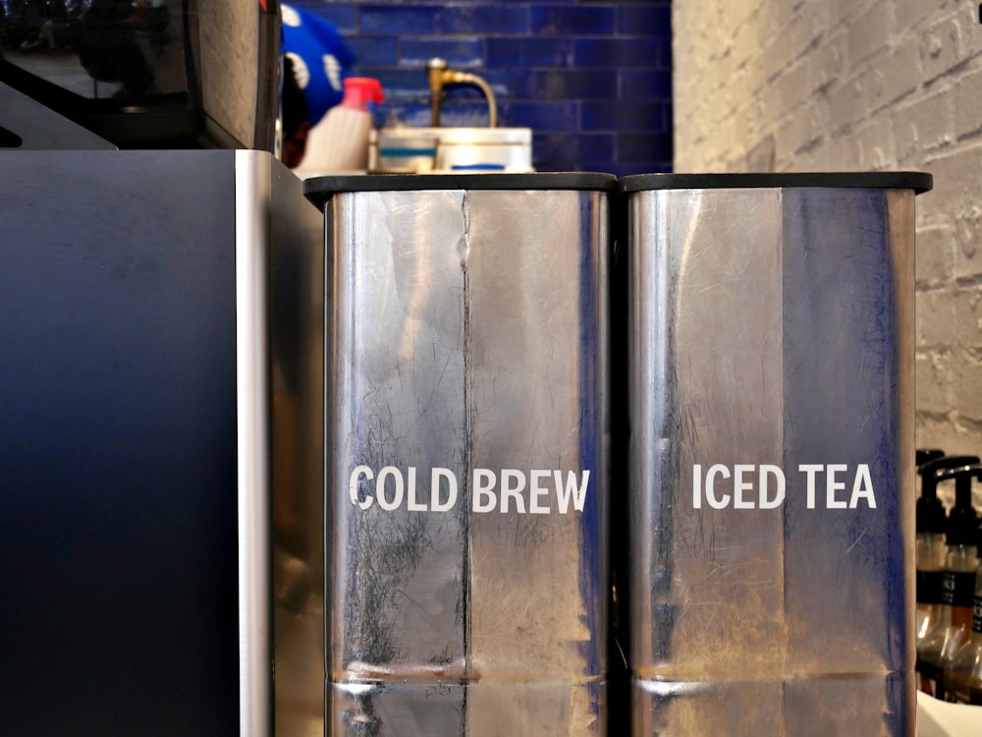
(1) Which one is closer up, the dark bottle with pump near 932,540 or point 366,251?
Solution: point 366,251
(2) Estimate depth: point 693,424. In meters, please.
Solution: 1.25 m
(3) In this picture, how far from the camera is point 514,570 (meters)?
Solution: 1.25 m
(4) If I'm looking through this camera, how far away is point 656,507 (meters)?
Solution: 1.25 m
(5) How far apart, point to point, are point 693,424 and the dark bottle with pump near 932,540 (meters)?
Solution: 0.48 m
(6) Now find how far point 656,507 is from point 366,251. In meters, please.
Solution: 0.34 m
